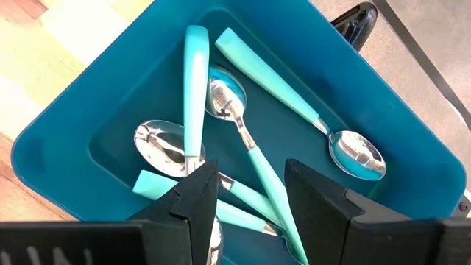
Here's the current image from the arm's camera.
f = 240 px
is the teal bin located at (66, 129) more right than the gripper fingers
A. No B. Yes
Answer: A
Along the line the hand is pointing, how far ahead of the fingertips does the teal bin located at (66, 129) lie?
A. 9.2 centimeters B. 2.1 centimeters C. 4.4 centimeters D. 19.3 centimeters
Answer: C
